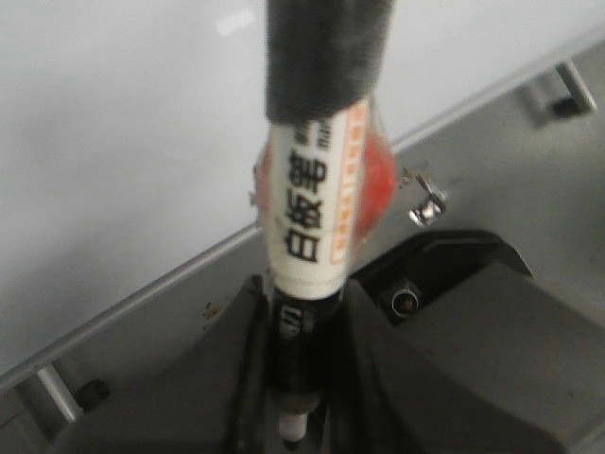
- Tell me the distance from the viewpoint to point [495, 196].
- 1.094 m
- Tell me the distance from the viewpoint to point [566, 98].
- 1.089 m
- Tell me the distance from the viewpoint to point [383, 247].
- 1.060 m
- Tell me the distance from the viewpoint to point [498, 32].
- 0.320 m
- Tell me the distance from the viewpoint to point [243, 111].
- 0.263 m
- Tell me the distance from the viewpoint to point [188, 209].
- 0.304 m
